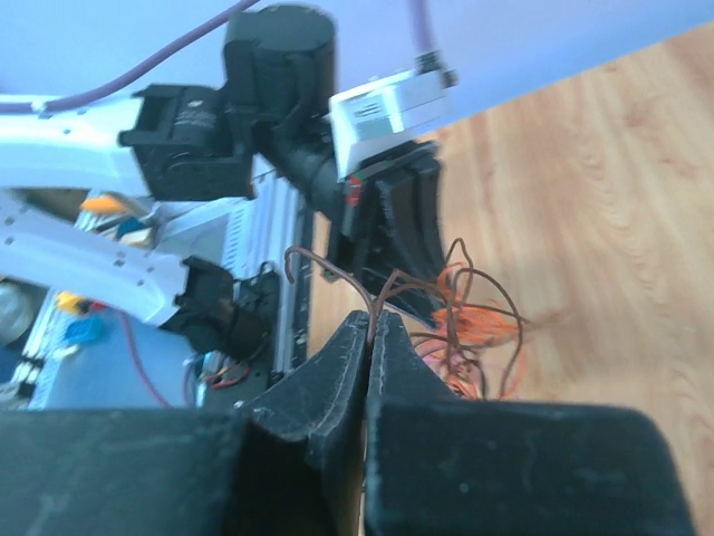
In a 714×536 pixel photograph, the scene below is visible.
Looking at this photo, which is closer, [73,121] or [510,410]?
[510,410]

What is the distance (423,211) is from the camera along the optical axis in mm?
305

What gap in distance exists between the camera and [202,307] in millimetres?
518

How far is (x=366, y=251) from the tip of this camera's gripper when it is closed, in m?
0.175

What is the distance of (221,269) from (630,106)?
50.5 centimetres

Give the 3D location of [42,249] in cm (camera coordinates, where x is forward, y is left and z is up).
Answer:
(43.5, 27.4, 1.6)

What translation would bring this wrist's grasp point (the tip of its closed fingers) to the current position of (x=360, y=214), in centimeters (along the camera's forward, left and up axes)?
(14.5, 0.1, 5.0)

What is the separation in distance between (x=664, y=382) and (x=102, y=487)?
452 millimetres

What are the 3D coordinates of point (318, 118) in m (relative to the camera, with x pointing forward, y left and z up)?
(0.321, 0.025, 0.099)

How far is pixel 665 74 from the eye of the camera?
52.2cm

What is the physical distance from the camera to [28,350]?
2.968 feet

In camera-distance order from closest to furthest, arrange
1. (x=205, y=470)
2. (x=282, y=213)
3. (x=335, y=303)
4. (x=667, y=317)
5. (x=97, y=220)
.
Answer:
(x=205, y=470), (x=667, y=317), (x=335, y=303), (x=282, y=213), (x=97, y=220)

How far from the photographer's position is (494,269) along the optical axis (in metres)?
0.514

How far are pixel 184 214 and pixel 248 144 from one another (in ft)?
1.934

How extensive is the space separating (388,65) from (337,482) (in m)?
0.642

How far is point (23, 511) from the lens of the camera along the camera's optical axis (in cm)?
3.2

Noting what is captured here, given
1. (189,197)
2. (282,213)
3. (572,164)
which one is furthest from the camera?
(282,213)

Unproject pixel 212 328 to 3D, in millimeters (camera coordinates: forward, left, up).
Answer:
(537, 157, -67)

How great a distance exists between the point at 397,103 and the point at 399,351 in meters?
0.175

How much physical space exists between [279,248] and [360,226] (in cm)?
41.6

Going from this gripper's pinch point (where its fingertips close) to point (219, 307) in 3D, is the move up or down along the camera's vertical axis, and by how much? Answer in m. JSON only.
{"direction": "down", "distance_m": 0.026}

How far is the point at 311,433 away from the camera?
52 millimetres

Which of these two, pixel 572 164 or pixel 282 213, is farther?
pixel 282 213

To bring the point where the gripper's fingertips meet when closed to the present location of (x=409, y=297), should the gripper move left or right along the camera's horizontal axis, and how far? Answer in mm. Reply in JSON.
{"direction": "right", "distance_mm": 33}

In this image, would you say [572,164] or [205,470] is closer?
[205,470]

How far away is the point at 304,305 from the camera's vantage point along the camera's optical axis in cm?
63.1

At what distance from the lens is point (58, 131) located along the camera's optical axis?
32.9 centimetres
